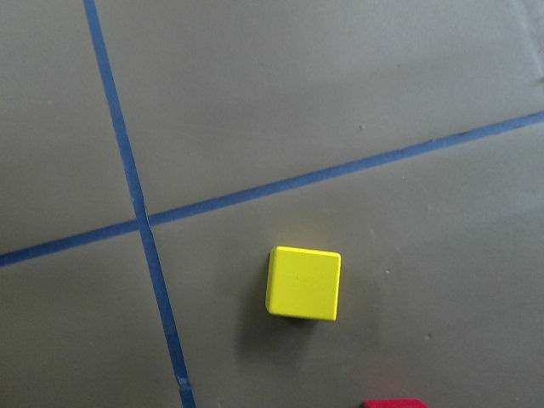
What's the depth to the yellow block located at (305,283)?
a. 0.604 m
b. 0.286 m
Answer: b
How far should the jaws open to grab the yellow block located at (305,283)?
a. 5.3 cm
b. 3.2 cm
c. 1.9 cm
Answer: a
